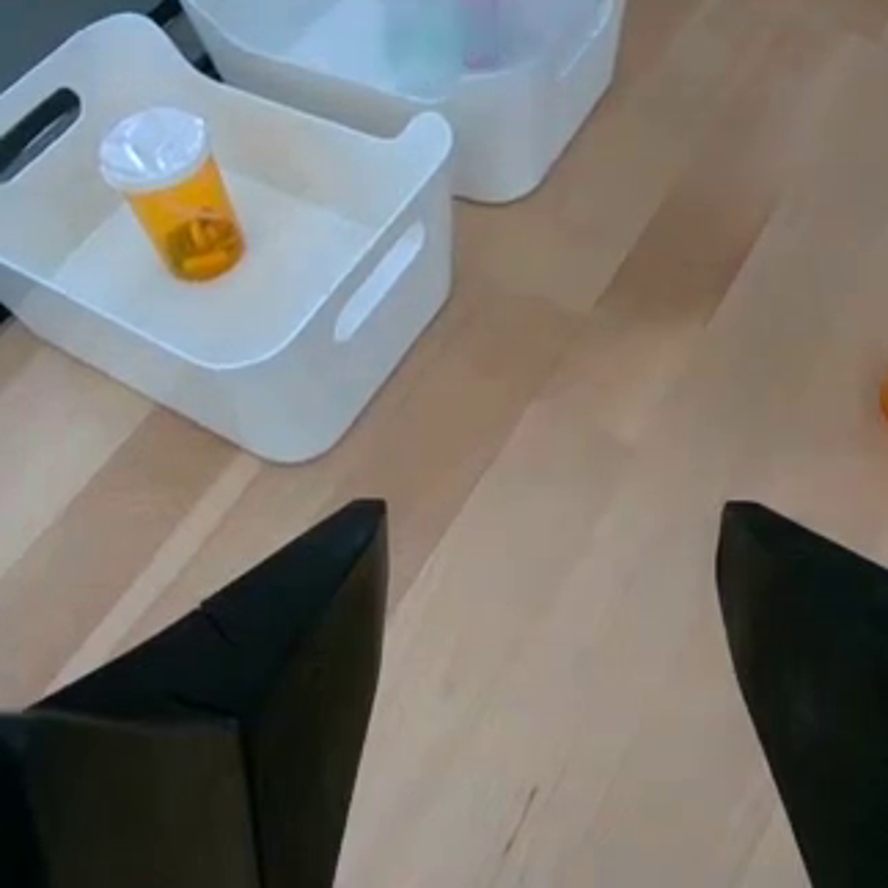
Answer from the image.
After going 30 cm forward, am I still short of the rounded white bin at 306,336? (yes/no)
no
What's the sideways correction so the jaws line up with the rounded white bin at 306,336?
6.6 cm to the left
